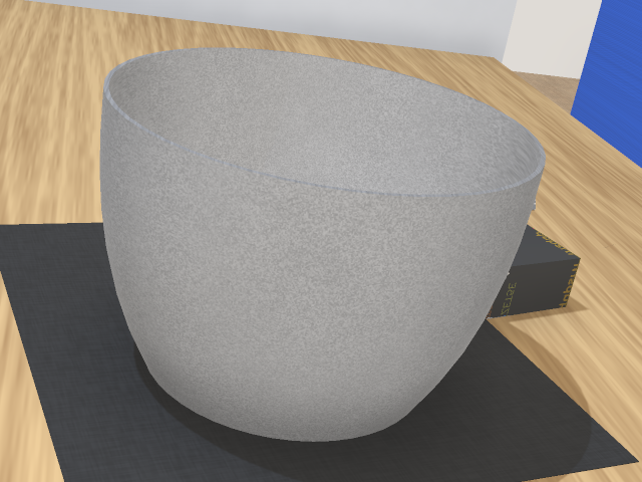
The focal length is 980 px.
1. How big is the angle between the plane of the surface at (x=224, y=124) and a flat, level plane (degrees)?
84°.
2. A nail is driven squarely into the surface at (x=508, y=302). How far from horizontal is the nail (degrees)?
0°.
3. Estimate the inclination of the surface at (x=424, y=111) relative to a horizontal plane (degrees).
89°.
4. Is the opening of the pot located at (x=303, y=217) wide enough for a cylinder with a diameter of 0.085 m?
Yes.
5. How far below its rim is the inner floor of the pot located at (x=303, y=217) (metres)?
0.117 m.
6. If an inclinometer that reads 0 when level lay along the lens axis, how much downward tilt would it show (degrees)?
24°.
